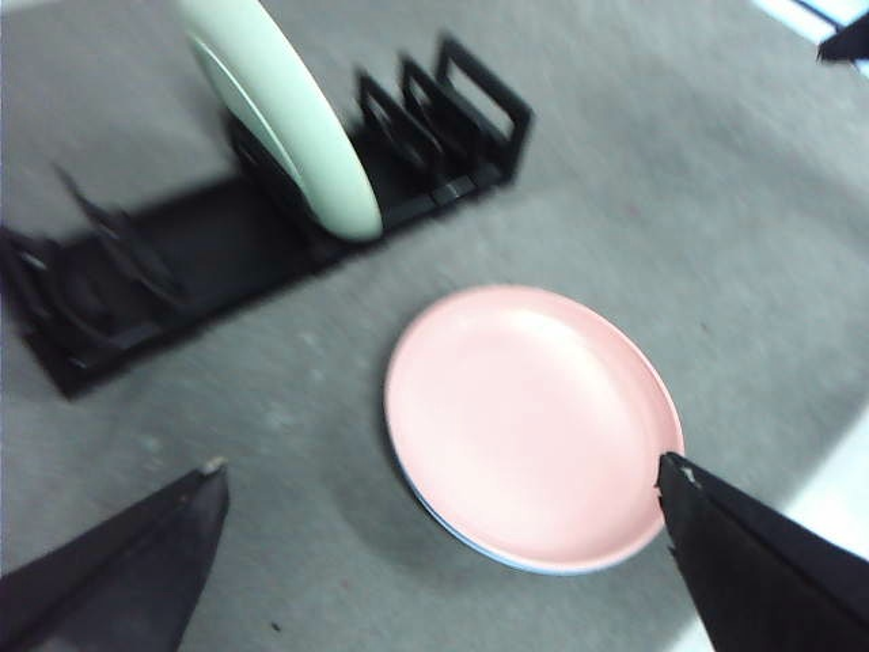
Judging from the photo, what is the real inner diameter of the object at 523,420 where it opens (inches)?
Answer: 7.7
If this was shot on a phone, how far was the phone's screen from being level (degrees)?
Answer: 35
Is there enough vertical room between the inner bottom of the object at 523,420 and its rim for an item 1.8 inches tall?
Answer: Nope.
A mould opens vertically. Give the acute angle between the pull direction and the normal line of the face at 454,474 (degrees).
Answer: 4
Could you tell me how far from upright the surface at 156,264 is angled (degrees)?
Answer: 43
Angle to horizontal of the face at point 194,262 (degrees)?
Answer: 1
